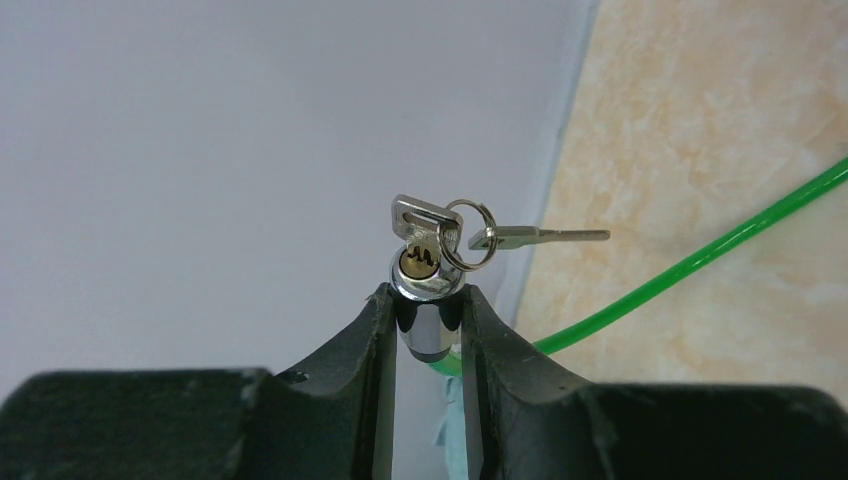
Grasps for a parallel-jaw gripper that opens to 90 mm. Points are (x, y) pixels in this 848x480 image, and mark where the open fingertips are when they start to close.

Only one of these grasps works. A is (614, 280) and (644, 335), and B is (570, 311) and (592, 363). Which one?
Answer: A

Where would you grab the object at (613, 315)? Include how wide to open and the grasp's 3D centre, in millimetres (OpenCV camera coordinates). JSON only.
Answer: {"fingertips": [[606, 299], [621, 333]], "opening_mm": 37, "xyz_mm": [182, 76, 429]}

